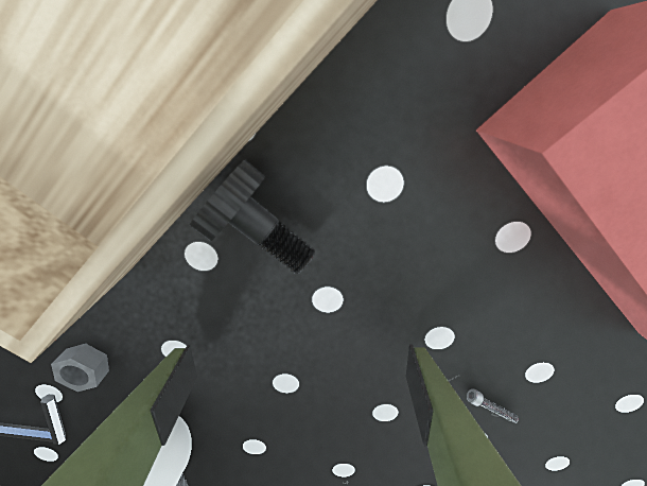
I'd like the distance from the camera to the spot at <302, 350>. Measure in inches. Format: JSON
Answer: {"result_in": 4.2}
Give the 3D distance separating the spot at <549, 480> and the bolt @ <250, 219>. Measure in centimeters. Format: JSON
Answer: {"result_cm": 16.3}
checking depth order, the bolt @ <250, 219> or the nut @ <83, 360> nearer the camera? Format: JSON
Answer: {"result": "bolt"}
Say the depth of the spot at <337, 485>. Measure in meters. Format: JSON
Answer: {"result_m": 0.140}
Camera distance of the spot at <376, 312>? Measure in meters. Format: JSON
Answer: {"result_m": 0.100}
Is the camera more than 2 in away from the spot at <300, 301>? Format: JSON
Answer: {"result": true}
